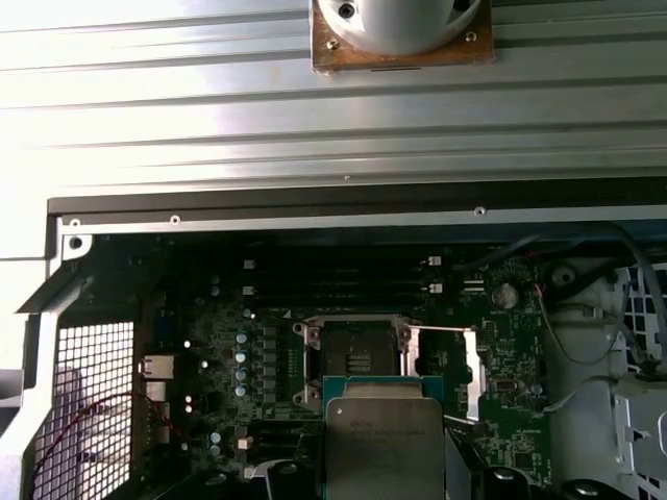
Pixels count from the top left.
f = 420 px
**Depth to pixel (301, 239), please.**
318 mm

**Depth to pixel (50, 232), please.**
196 mm

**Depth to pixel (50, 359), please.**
208 mm

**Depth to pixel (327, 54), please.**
363 mm

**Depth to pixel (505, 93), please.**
355 mm

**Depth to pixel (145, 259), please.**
270 mm

